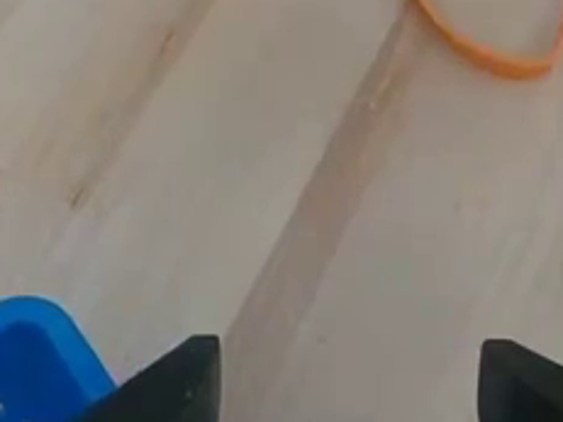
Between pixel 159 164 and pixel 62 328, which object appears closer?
pixel 62 328

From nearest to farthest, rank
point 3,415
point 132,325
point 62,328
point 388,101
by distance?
1. point 62,328
2. point 3,415
3. point 132,325
4. point 388,101

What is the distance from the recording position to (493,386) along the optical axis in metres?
0.098

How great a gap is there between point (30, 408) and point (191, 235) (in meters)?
0.059

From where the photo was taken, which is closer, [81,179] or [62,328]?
[62,328]

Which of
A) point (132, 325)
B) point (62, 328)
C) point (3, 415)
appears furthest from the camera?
point (132, 325)

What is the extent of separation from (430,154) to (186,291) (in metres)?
0.071

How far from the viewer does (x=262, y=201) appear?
197 mm

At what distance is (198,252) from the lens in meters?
0.192

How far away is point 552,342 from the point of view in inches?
7.32

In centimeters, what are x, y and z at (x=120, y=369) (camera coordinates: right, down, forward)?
(-3.7, 3.7, 18.2)

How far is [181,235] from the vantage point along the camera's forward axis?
0.193 m

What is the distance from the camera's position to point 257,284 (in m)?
0.189

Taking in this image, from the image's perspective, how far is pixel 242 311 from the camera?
0.613ft

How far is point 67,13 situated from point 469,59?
109 millimetres

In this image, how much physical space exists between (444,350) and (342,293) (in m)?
0.027

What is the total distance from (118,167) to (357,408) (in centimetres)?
8.3

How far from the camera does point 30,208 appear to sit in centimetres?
19.4

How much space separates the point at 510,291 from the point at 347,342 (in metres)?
0.042

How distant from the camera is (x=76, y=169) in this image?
19.8 centimetres

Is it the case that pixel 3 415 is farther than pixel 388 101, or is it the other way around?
pixel 388 101

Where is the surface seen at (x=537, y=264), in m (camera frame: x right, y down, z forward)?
(0.063, 0.013, 0.192)

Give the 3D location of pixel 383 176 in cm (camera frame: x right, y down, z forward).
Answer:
(2.6, -0.9, 20.0)
